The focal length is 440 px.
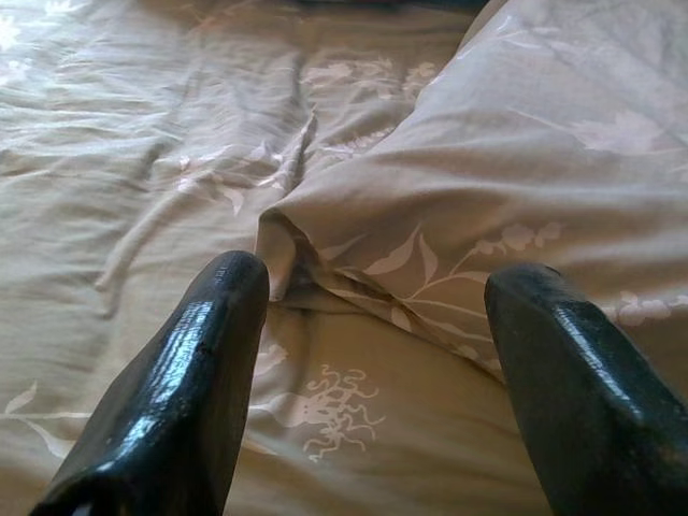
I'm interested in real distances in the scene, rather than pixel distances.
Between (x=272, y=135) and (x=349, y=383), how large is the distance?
0.285 m

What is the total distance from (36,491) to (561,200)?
0.353m

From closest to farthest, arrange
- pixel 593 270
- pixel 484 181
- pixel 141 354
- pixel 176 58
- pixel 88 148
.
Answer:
pixel 141 354 → pixel 593 270 → pixel 484 181 → pixel 88 148 → pixel 176 58

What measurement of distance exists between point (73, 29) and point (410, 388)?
2.060 feet

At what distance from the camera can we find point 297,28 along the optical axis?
62.1 cm

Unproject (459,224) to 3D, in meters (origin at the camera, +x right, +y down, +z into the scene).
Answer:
(0.067, -0.022, 0.261)

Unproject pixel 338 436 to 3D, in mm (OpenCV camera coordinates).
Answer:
(-7, 112, 276)

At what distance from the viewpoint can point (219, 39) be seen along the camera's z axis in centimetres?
58.6

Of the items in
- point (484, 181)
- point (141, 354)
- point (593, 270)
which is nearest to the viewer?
point (141, 354)

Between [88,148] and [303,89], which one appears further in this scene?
[303,89]

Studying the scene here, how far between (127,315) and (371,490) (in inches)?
8.26

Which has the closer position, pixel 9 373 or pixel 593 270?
pixel 593 270

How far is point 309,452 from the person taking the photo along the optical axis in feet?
0.886

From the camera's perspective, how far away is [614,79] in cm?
36.9

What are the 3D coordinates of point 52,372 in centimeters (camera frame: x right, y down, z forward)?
(-19.6, 7.3, 28.2)

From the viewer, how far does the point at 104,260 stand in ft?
1.117

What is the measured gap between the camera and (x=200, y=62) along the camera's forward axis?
21.45 inches

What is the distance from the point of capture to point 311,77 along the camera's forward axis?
552 mm

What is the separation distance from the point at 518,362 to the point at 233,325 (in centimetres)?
5.8

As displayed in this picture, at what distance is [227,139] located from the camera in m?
0.445

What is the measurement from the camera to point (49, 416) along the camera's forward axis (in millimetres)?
267

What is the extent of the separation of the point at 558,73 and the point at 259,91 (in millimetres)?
325
